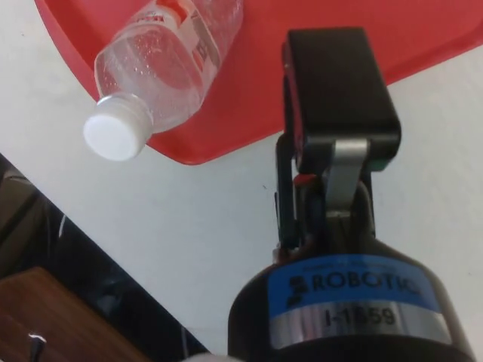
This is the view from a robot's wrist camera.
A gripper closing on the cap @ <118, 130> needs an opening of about 3.0 cm.
